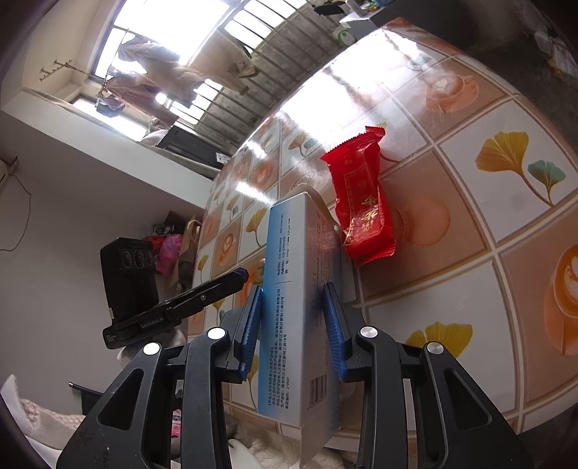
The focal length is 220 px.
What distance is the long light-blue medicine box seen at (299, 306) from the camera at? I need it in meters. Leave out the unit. 0.114
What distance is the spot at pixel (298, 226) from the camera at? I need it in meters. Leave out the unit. 0.136
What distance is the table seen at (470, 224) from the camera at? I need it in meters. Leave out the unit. 0.117
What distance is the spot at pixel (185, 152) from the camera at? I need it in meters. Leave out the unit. 1.564
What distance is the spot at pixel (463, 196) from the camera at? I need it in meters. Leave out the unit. 0.126
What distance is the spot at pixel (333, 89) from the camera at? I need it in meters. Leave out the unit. 0.322
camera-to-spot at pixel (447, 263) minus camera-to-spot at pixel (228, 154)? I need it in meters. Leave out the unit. -1.742
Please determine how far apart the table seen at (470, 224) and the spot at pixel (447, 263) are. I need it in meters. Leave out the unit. 0.032
